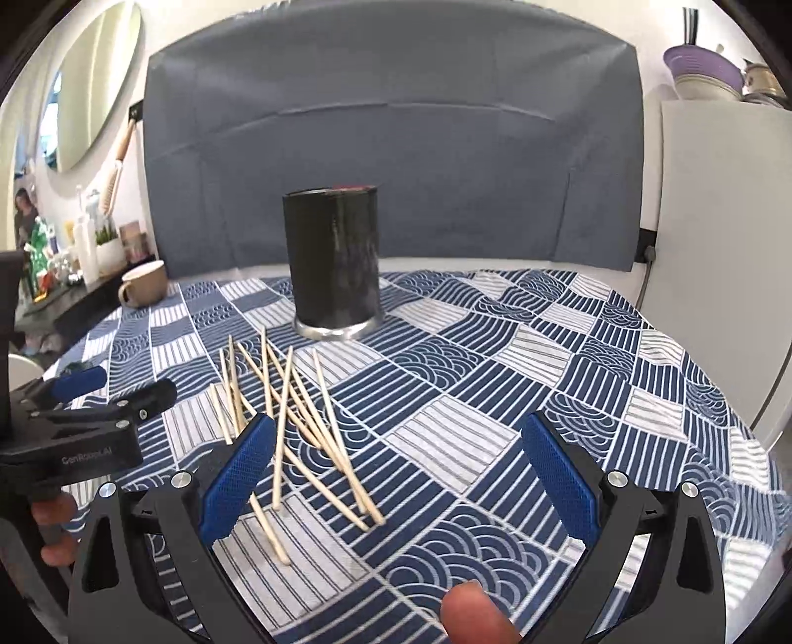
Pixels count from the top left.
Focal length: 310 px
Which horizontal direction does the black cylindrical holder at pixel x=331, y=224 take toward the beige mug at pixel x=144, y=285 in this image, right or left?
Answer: left
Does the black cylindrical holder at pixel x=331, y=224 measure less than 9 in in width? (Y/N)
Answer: Y
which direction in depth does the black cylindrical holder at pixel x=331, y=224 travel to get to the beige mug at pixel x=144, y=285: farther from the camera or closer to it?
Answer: farther
